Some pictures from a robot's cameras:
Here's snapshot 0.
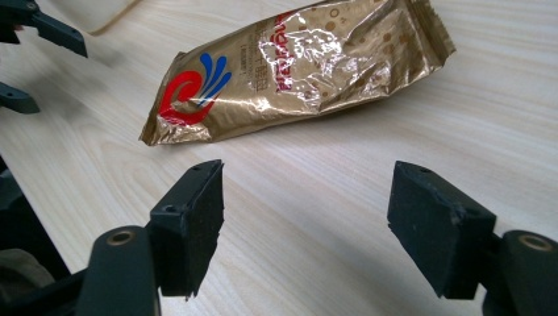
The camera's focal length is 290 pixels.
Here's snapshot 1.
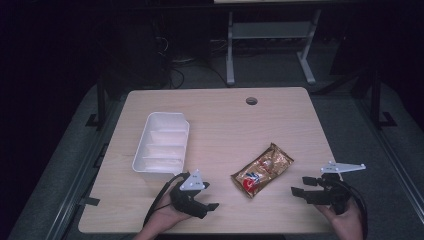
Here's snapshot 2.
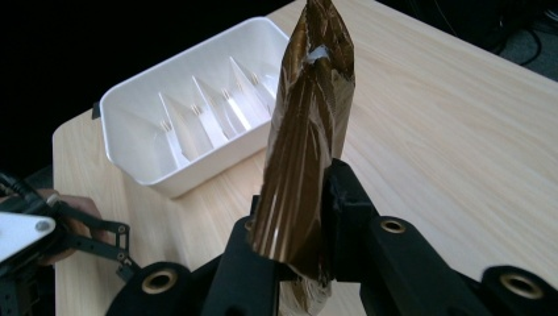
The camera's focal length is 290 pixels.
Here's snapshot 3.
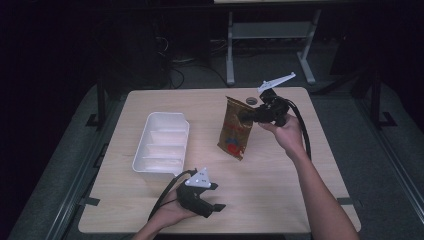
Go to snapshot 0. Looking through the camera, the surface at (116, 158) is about 22.1 cm away.
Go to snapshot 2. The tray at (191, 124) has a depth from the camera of 41.7 cm.
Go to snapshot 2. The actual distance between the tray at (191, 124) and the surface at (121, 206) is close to 14.3 cm.
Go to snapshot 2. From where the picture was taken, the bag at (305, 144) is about 6.9 cm away.
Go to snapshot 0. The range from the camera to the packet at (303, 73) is 17.3 cm.
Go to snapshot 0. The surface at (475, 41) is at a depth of 17.6 cm.
